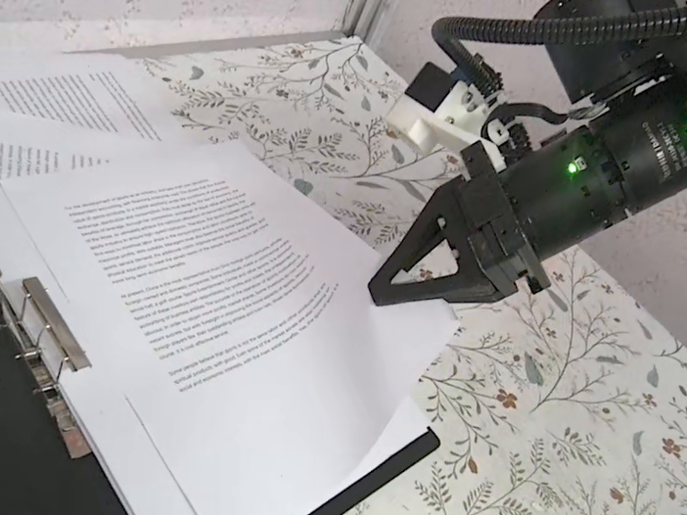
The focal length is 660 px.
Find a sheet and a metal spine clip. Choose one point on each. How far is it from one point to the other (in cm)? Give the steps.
Sheet: at (210, 274), depth ≈ 48.9 cm
Metal spine clip: at (34, 318), depth ≈ 41.1 cm
Difference across the image ≈ 10.1 cm
Depth difference = 48.9 - 41.1 = 7.8 cm
Total distance = √(difference across the image² + depth difference²) = √(10.1² + 7.8²) = 12.8 cm
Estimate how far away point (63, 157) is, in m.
0.51
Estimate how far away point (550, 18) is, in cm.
35.0
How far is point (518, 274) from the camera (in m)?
0.38
